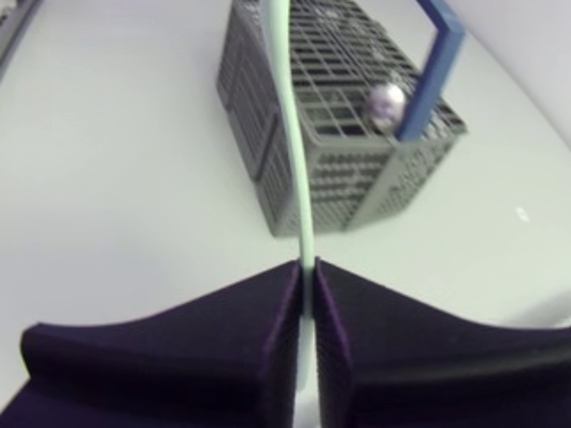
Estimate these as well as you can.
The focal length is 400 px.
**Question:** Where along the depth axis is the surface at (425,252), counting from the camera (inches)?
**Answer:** About 14.7 inches.

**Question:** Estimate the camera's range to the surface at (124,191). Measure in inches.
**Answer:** About 12.9 inches.

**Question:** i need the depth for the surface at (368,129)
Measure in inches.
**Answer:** About 10.3 inches.

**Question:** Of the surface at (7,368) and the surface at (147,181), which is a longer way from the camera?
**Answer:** The surface at (147,181).

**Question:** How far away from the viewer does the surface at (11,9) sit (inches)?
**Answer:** About 14.7 inches.

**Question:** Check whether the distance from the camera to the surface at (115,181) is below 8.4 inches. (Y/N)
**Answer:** N.

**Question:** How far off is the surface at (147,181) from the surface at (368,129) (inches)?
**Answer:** About 7.7 inches.

